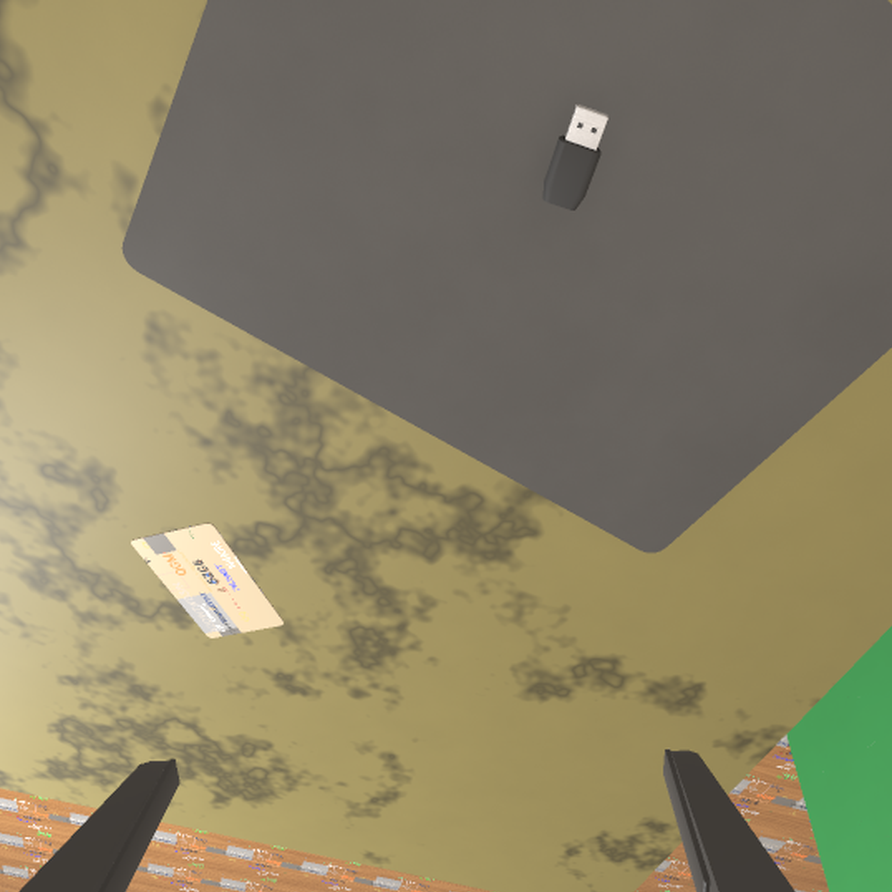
To line the gripper up with the USB stick at (574, 159), it should move 4.0 cm right and 7.4 cm up.
Along where the gripper points, the separation between its tips and the USB stick at (574, 159) is 21.6 cm.
The estimated depth of the card at (208, 581) from the camera is 43.2 cm.
The lateral offset of the card at (208, 581) from the gripper fingertips is 15.7 cm left.
